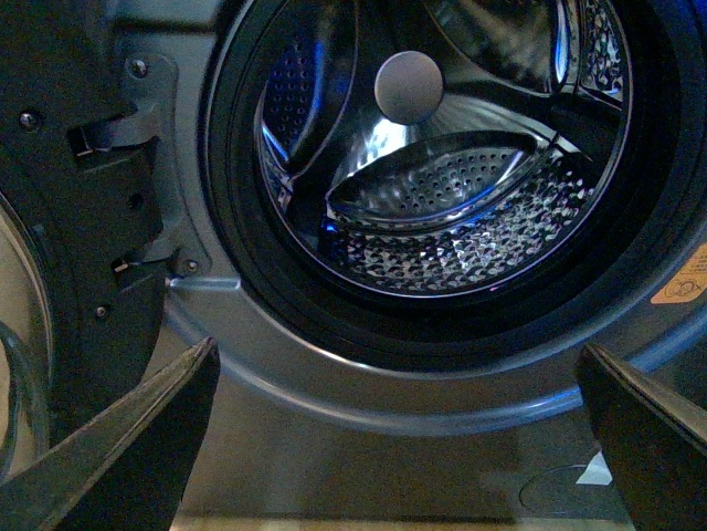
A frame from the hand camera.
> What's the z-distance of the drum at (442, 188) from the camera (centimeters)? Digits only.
77.4
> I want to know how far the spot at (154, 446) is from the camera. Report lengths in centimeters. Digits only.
7.2
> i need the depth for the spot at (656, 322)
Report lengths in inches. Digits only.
14.9
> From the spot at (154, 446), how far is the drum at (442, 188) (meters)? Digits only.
0.748
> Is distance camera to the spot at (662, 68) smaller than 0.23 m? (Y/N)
N.
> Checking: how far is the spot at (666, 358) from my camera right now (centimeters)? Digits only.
39.5
